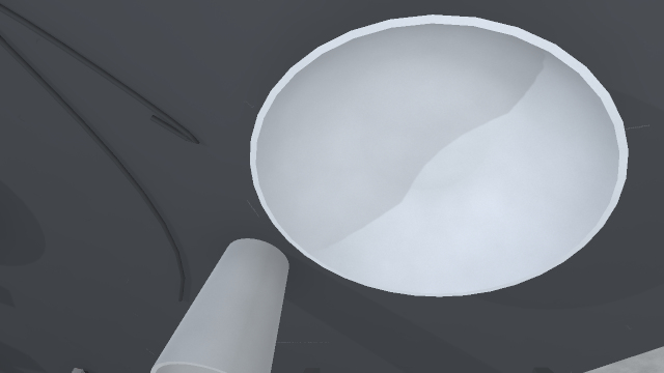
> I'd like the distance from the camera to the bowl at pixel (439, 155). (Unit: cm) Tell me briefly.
Looks like 23.5 centimeters.
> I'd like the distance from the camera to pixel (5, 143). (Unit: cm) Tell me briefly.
Looks like 29.8 centimeters.
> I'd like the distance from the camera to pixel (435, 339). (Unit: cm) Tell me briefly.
Looks like 37.0 centimeters.
